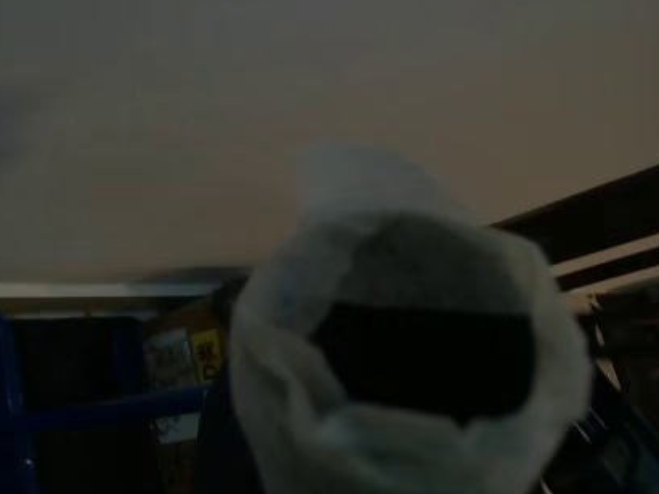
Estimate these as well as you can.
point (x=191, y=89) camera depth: 40 cm
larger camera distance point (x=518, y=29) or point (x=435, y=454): point (x=518, y=29)
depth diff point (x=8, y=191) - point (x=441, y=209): 38 cm
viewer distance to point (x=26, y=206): 49 cm
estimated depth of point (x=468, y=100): 52 cm
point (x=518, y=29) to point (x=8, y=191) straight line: 38 cm
